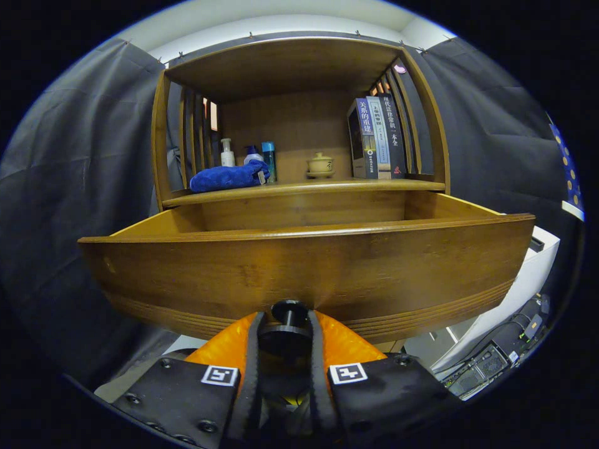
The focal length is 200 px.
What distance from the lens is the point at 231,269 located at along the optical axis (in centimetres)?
13.9

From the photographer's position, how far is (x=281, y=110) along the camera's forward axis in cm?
61.7

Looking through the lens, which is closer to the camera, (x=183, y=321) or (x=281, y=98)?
(x=183, y=321)

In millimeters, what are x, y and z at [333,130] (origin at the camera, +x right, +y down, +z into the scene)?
(121, -369, 626)

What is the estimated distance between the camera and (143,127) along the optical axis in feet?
2.63

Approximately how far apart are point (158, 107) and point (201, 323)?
47.8 cm

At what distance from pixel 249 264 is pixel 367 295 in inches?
3.68

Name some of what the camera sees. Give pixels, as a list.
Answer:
- knob (288,312)

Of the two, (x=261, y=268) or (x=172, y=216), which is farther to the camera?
(x=172, y=216)

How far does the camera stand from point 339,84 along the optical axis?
1.729 ft

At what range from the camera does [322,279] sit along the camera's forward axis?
14.0cm

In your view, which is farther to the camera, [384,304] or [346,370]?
[384,304]

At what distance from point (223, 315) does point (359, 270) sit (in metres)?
0.12

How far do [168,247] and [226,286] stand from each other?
0.06 meters

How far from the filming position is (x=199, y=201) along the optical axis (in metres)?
0.34

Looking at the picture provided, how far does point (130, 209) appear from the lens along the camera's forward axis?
0.78 m

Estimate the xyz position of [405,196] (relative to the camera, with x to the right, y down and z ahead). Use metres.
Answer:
(0.231, -0.071, 0.400)

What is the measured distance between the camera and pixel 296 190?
33.1 centimetres
